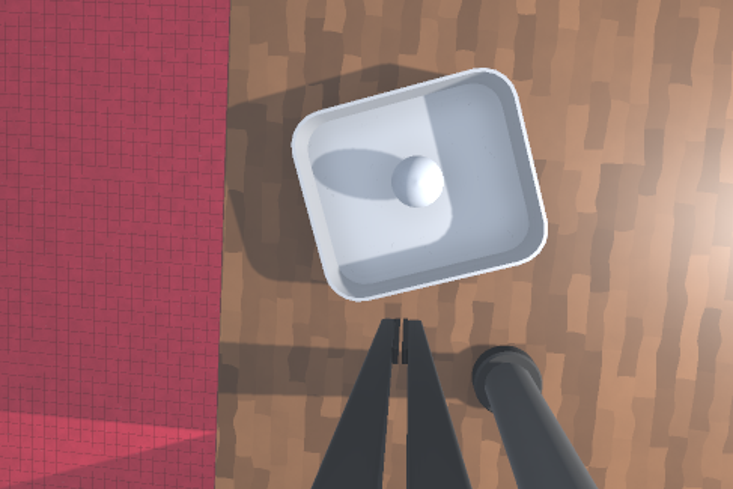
fingertips → pixel <345, 247>:
36.1 centimeters
gripper-frame in-plane fingertip move to the ball:
right 1.2 centimeters; up 4.0 centimeters
pre-approach fingertip alignment for pixel <264, 176>:
left 19.5 centimeters; up 4.3 centimeters
